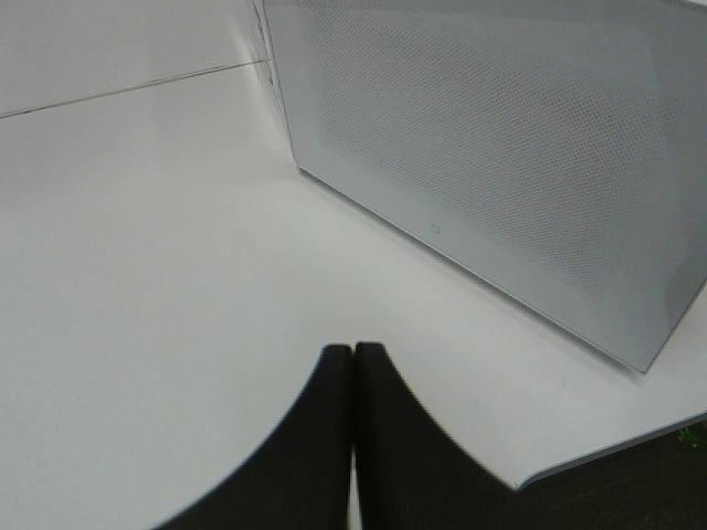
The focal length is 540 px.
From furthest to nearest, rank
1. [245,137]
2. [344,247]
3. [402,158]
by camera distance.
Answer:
[245,137] → [344,247] → [402,158]

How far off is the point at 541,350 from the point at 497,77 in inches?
7.74

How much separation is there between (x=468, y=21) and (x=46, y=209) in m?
0.44

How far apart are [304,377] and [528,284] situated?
17.5 centimetres

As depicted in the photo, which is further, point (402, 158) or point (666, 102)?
point (402, 158)

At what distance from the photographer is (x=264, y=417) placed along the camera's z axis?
1.218ft

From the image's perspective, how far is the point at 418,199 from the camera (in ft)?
1.42

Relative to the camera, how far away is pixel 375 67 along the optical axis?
1.249 feet

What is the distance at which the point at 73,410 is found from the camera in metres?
0.39

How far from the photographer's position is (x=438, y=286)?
1.428 feet

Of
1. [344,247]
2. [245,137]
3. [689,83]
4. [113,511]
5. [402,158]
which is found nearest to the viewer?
[689,83]

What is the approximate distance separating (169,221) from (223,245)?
0.07 meters

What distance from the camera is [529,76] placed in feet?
0.95

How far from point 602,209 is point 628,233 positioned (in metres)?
0.02

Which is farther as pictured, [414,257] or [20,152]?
[20,152]

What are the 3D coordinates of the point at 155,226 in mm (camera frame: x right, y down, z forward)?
(-182, -13, 509)

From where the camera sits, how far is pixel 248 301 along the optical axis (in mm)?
440

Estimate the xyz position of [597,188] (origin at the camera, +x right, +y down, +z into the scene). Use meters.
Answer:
(0.133, -0.029, 0.298)

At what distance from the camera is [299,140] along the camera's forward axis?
1.692ft

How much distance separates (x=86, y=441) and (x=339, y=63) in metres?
0.32

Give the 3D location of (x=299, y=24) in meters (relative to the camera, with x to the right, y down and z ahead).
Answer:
(-0.039, -0.162, 0.410)

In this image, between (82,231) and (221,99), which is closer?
(82,231)

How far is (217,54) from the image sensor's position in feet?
2.34
